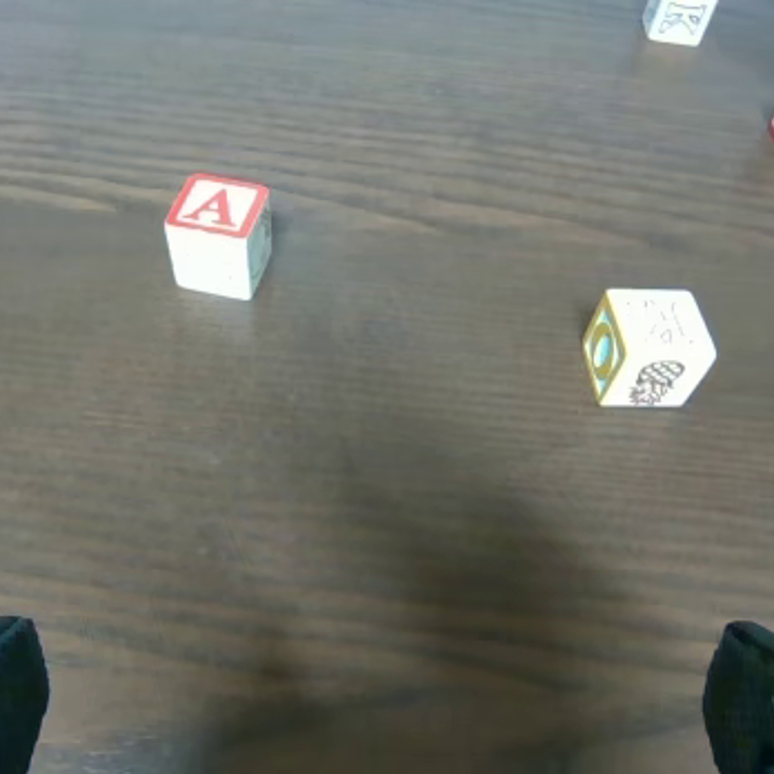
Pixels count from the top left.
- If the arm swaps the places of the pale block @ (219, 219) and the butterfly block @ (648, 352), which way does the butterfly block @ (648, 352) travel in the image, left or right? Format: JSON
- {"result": "left"}
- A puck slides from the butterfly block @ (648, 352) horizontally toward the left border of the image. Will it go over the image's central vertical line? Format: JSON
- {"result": "yes"}
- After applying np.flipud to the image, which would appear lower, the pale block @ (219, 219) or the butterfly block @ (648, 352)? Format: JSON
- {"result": "the pale block"}
